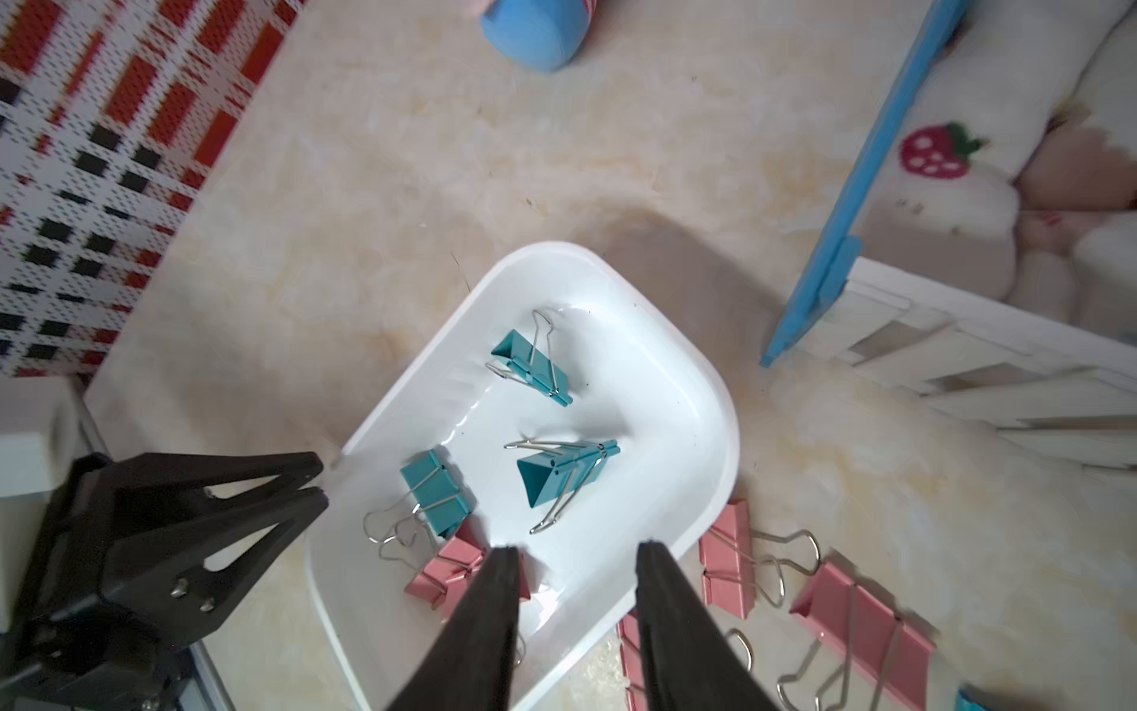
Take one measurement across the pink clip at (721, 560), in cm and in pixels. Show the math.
Real size ~ 2.4 cm
Edge pixels: (702, 562), (745, 558)
Size in the image = sqrt((745 - 702)**2 + (562 - 558)**2) = 43 px
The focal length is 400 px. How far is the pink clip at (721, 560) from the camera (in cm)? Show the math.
Distance = focal length * real size / size in the image = 400 * 2.4 / 43 = 22.3 cm
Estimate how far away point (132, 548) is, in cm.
17.5
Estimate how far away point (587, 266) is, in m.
0.21
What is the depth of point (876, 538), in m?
0.20
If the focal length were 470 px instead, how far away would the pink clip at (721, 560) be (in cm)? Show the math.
Distance = focal length * real size / size in the image = 470 * 2.4 / 43 = 26.2 cm
